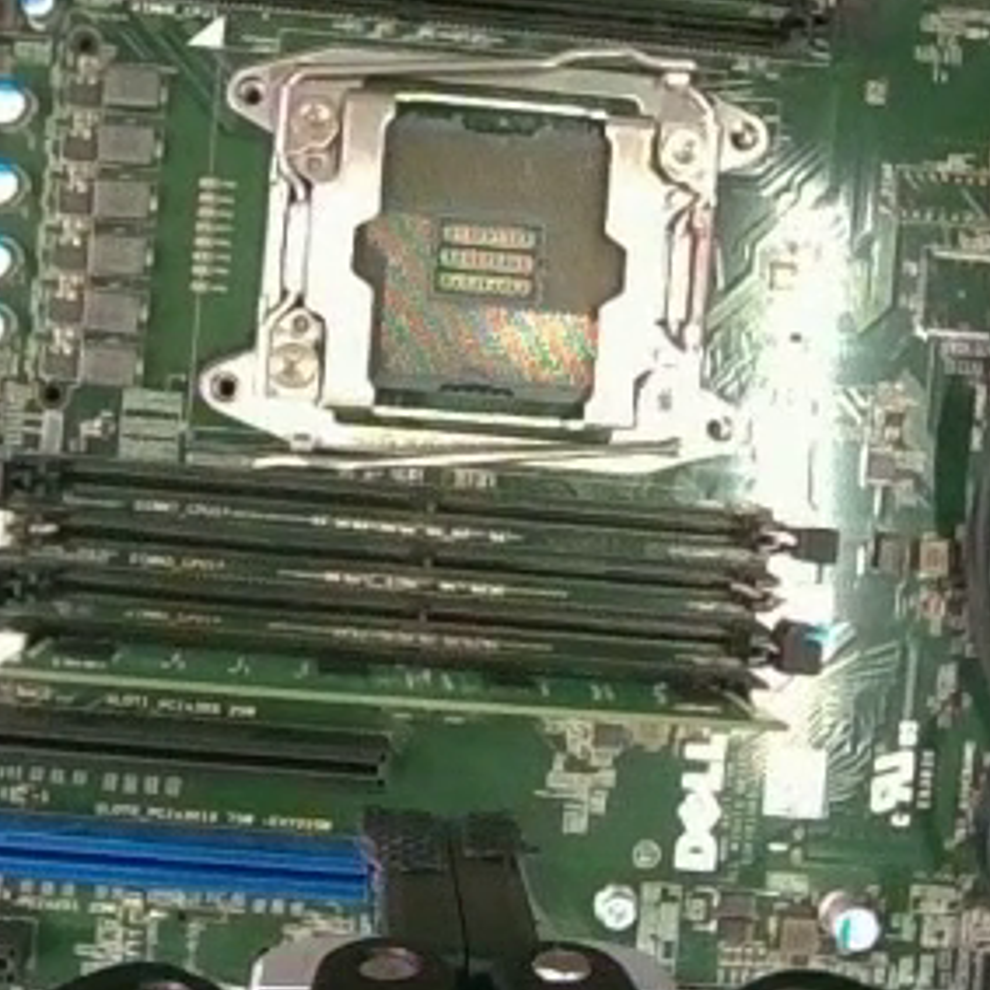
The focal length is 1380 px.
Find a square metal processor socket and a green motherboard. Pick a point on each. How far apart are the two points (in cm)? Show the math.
Square metal processor socket: pixel (495, 229), depth ≈ 26.5 cm
Green motherboard: pixel (222, 96), depth ≈ 26.6 cm
Offset across the image ≈ 5.8 cm
Depth offset = 26.6 − 26.5 = 0.1 cm
Distance = √(offset across the image² + depth offset²) = √(5.8² + 0.1²) = 5.8 cm
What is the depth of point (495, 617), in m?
0.265
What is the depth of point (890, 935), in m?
0.269
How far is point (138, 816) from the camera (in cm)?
26.5
